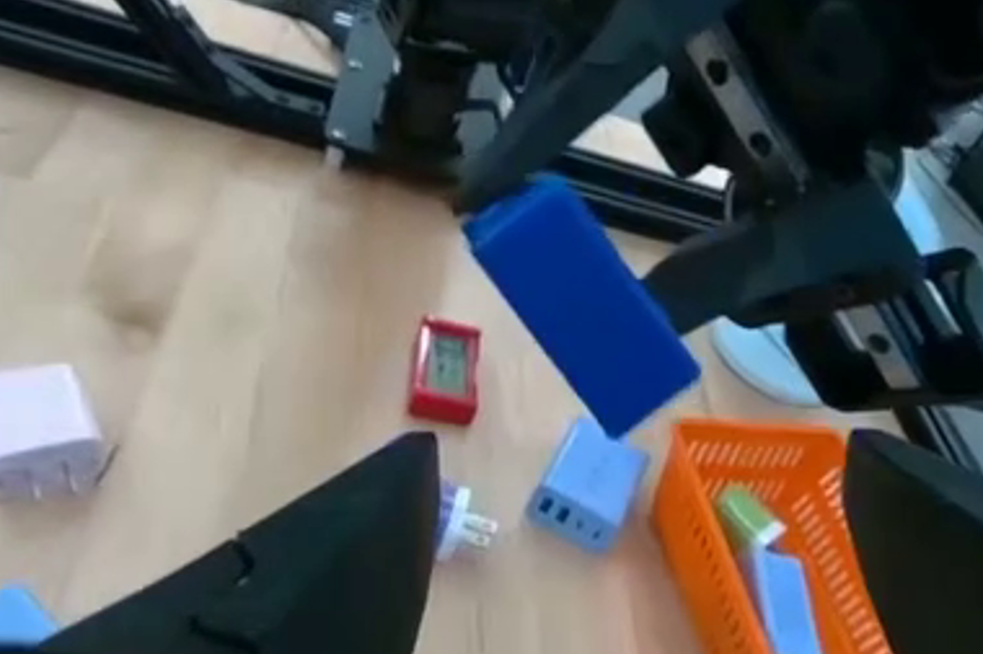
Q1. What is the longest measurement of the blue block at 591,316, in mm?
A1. 36 mm.

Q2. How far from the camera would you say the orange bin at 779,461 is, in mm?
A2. 467 mm.

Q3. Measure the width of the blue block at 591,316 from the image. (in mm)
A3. 16 mm.

